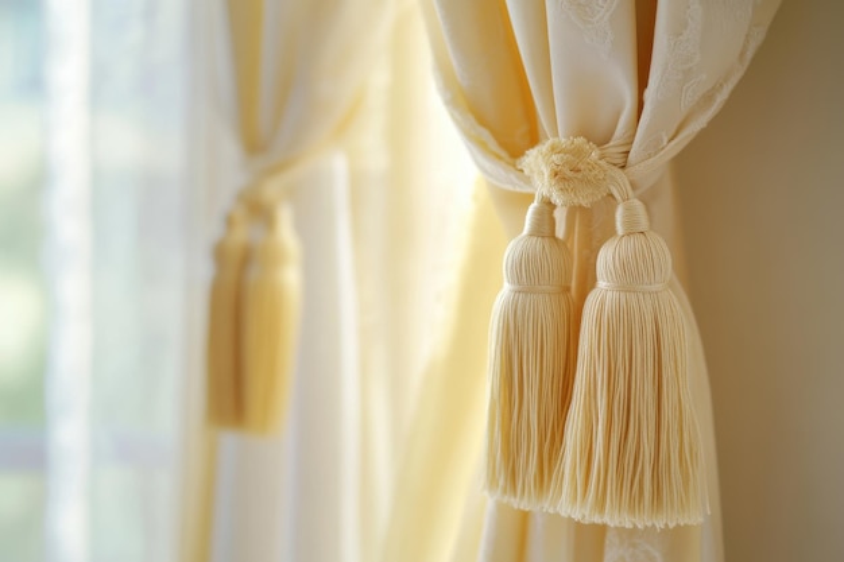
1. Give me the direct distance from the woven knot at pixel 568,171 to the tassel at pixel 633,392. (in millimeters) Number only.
106
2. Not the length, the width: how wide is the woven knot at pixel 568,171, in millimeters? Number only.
42
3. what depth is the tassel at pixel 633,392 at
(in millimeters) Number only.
523
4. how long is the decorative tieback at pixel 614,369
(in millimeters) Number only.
176
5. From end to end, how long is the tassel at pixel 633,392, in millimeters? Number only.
158
